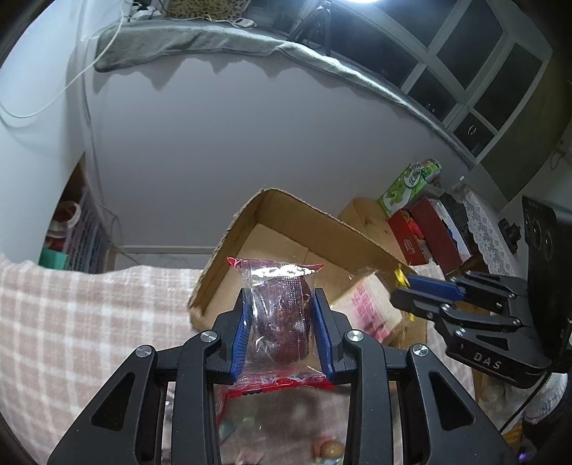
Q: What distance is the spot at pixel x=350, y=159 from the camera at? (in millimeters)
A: 675 millimetres.
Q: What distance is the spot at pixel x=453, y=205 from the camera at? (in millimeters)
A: 866 millimetres.
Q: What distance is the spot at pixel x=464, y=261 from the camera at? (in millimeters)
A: 610 millimetres.
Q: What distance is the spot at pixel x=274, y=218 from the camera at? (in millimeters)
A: 277 millimetres.
